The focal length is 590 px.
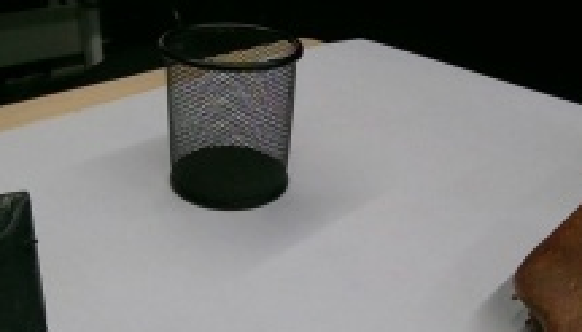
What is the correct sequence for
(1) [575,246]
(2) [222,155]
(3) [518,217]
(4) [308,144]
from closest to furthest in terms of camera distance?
1. (1) [575,246]
2. (2) [222,155]
3. (3) [518,217]
4. (4) [308,144]

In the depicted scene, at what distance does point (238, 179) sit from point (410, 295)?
0.13 metres

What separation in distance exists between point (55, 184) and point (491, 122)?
1.245ft

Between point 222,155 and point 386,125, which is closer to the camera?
point 222,155

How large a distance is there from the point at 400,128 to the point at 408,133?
0.042 feet

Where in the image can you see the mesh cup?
(230, 114)

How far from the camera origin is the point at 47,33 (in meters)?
1.76

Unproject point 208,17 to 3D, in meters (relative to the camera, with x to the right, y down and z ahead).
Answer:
(-0.124, -0.222, 0.903)

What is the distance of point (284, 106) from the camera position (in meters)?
0.37

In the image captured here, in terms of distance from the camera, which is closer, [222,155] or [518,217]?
[222,155]

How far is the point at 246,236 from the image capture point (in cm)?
35.9

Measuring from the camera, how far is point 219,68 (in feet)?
1.10

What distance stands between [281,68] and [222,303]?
0.465ft

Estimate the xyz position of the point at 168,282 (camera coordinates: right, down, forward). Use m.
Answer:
(-0.067, 0.063, 0.315)

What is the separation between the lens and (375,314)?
0.30 m

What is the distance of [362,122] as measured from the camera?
0.53 m

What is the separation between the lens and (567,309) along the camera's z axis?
0.26 m

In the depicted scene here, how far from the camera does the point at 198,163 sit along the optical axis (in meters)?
0.38
